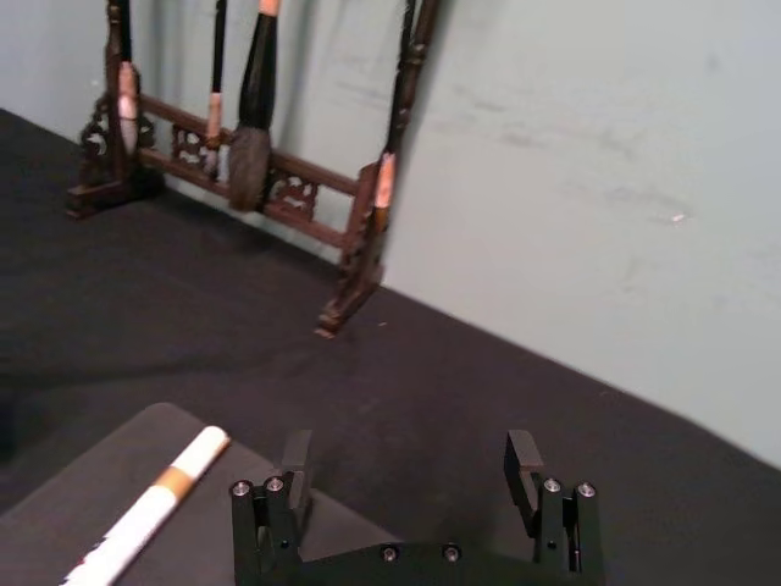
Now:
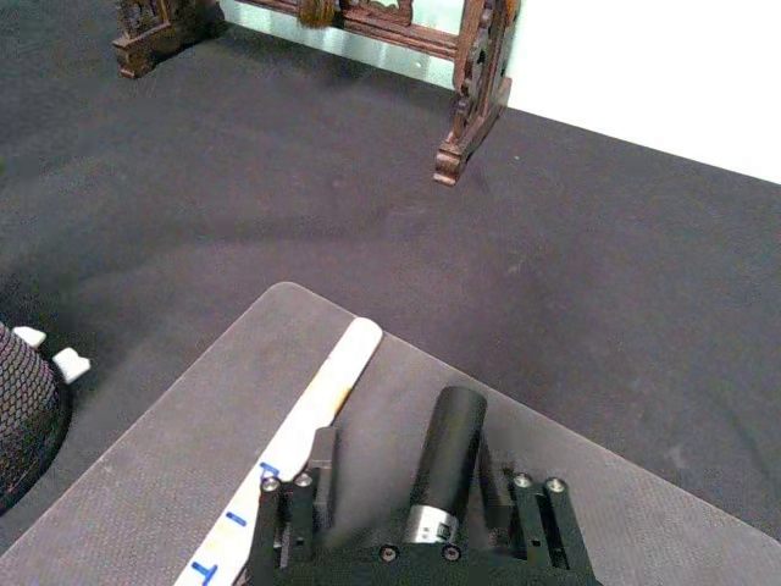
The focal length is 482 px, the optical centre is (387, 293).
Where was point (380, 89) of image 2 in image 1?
[285, 258]
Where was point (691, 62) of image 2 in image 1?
[502, 274]
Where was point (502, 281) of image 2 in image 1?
[356, 417]
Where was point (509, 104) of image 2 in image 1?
[381, 283]
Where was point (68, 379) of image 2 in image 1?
out of view
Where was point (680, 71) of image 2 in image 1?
[496, 278]
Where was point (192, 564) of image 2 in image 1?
out of view
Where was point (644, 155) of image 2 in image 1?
[477, 333]
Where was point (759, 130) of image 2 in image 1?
[548, 325]
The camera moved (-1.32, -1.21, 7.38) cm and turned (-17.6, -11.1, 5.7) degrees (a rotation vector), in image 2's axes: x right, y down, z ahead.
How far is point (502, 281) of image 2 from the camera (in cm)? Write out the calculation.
In image 1: (356, 417)
Lens distortion: small
With the camera's turn undone = (356, 417) rotated by (17.6, 11.1, -5.7) degrees = (455, 264)
Parallax in x = 455 − 502 = -47 px
Pixels from centre = 455 − 387 = 68 px
Depth = (focal length × move right − pixels from centre × move ahead) / parallax = (482 × (-1.32) − 68 × 7.38) / (-47) = (-636.24 − 501.84) / (-47) = -1138.08 / (-47) = 24.2 cm
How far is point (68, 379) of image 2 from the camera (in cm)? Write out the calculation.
In image 1: out of view, so can't triangulate
Depth ≈ 19.9 cm
